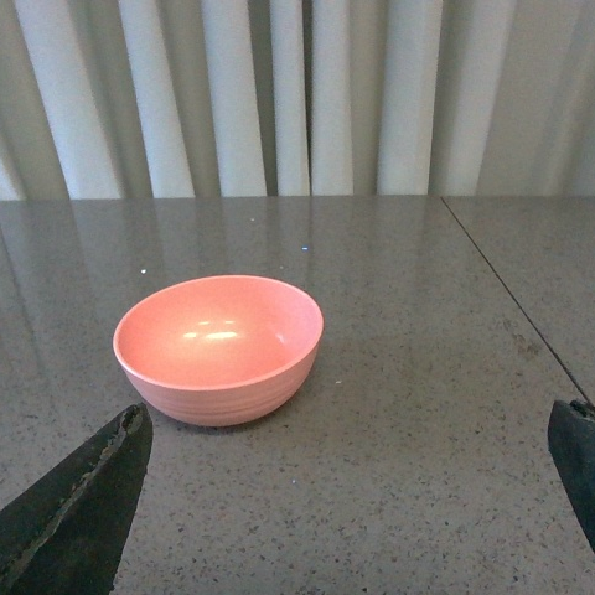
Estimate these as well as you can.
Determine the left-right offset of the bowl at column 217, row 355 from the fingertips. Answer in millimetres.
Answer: left by 68
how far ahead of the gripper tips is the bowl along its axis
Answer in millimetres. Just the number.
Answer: 231
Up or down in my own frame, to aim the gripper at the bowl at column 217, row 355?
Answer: down
